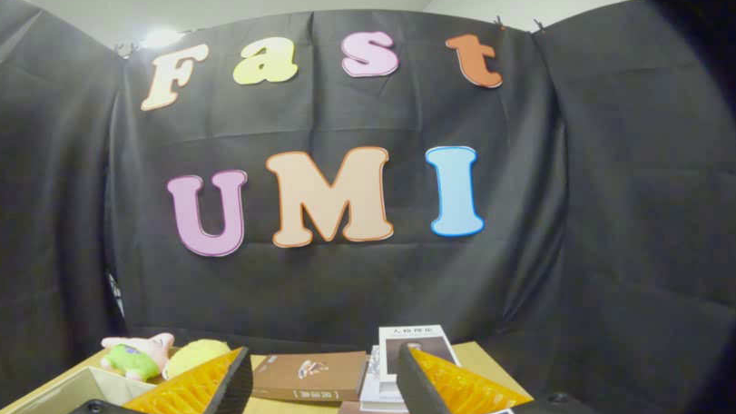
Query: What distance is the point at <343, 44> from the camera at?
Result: Estimated at 984 mm.
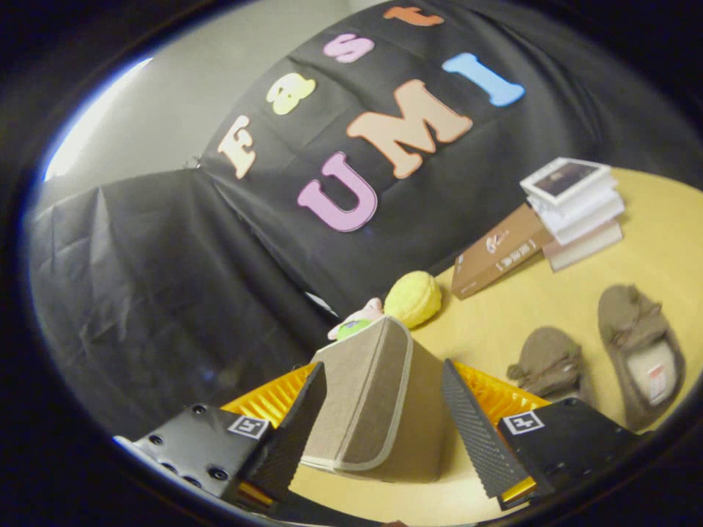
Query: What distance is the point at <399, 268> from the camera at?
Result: Estimated at 997 mm.
